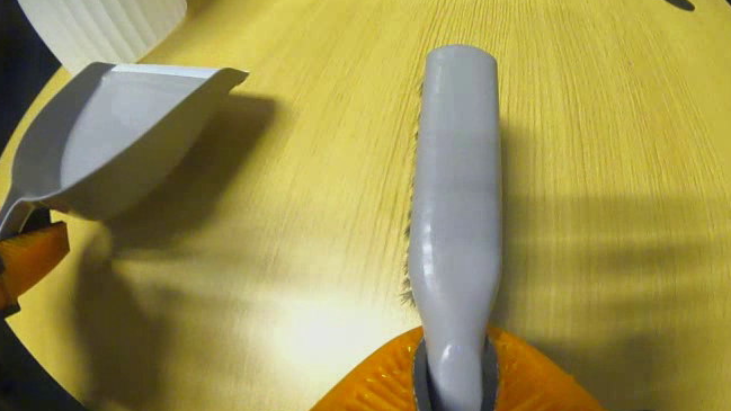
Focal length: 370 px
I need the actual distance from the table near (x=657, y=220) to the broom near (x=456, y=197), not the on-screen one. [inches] ~5.6 inches
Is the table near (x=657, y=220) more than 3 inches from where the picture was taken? yes
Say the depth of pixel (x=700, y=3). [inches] ~10.2 inches
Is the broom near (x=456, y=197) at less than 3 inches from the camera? no
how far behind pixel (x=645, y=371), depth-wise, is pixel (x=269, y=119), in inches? ~4.3 inches
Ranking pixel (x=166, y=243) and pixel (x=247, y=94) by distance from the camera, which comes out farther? pixel (x=247, y=94)
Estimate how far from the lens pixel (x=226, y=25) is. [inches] ~12.4 inches
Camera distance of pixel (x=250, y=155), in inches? ~8.9 inches
